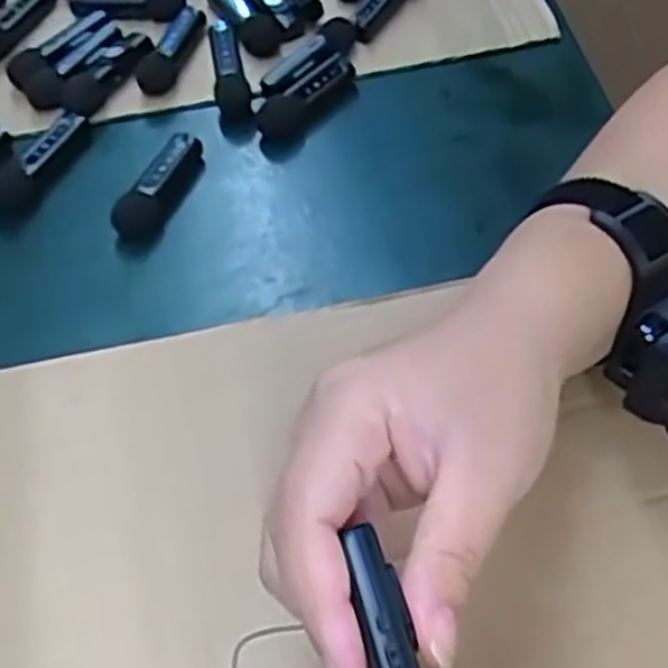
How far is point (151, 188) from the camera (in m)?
0.434
